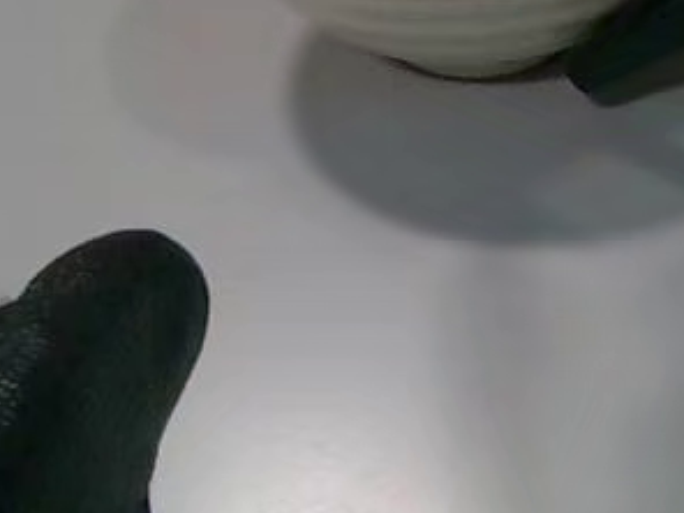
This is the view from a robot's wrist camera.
Q: Please report the distance between the lens and point (61, 84). Answer in a sentence.
A: From where the picture was taken, point (61, 84) is about 0.307 m away.
Q: Range to point (632, 98)? Answer in a sentence.
A: The camera is separated from point (632, 98) by 0.254 m.
Q: I want to know how far point (225, 197) is from the camera. Answer in a sentence.
A: Along the camera's viewing axis, point (225, 197) is 0.259 m out.
Q: does point (149, 139) exceed 0.12 m in distance from the camera
True or false?
A: true
Q: Where along the depth axis is point (539, 107), counting from the camera? Answer in a sentence.
A: The range from the camera to point (539, 107) is 0.259 m.
Q: Checking: how far is point (340, 225) from my camera right now? Answer in a sentence.
A: The depth of point (340, 225) is 0.244 m.
